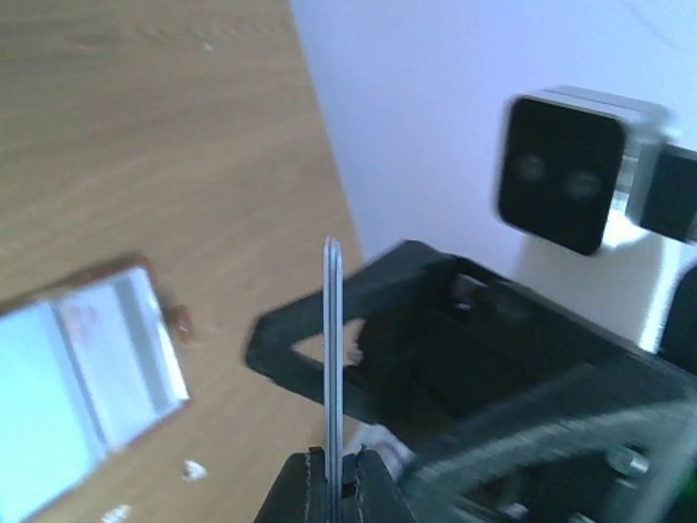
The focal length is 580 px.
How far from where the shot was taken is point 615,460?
138mm

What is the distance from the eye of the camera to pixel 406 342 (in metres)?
0.193

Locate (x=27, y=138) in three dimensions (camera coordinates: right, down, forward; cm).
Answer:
(-17.5, -6.7, 30.8)

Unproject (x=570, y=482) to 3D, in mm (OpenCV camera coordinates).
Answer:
(56, 56, 144)

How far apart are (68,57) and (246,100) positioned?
17.6 centimetres

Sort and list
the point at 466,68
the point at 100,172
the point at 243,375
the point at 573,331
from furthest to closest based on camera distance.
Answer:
1. the point at 466,68
2. the point at 243,375
3. the point at 100,172
4. the point at 573,331

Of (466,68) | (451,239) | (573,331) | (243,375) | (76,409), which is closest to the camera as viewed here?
(573,331)

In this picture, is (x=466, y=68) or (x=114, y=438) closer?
(x=114, y=438)

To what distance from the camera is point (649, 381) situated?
0.137 m

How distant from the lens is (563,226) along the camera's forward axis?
172 mm

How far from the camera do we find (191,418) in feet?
1.269

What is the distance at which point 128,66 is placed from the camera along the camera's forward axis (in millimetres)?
380

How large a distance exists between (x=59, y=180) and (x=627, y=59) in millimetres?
482

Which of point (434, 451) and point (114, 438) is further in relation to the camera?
point (114, 438)

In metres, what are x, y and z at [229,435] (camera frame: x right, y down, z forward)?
(-0.088, 0.129, 0.418)

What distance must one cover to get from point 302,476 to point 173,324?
0.318m

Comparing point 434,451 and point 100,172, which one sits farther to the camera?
point 100,172

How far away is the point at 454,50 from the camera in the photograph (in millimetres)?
579

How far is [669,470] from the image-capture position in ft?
0.458

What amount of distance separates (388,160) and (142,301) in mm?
373

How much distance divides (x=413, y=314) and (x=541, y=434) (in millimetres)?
76

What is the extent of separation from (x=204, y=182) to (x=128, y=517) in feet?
0.773

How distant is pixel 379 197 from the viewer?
2.194 ft
